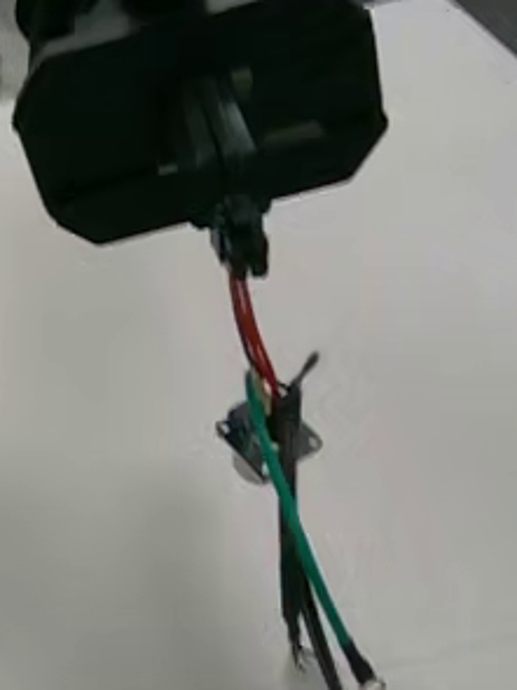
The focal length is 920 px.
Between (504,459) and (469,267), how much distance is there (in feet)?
0.669

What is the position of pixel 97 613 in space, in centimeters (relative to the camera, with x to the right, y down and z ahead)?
(-9.1, 15.3, 50.4)

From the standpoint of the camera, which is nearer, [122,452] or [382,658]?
[382,658]

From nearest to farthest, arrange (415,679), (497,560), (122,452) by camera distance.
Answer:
(415,679) < (497,560) < (122,452)

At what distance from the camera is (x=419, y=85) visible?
0.978 meters

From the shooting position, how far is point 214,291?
74.5 centimetres

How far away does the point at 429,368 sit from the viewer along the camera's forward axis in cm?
63.0

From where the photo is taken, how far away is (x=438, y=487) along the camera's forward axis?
543 mm

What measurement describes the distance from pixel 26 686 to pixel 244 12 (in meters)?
0.356

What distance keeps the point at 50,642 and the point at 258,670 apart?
12.1 centimetres

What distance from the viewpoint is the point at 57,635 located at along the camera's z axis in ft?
1.625

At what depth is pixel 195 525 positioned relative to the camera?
1.799 feet

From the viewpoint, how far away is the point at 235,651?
47.1 centimetres

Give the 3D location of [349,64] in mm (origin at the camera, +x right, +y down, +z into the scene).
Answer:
(28, -87, 305)

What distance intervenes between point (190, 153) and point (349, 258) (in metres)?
0.480

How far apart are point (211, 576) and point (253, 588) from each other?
1.05 inches

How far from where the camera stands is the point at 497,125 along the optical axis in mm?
883

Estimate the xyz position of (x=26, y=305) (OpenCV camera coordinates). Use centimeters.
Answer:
(-19.6, -3.3, 77.7)

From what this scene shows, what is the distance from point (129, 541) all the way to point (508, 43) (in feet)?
8.986

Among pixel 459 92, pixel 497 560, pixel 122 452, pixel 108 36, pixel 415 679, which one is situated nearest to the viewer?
pixel 108 36

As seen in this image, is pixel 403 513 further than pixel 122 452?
No

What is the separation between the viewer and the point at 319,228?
793mm

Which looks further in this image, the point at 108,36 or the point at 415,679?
the point at 415,679
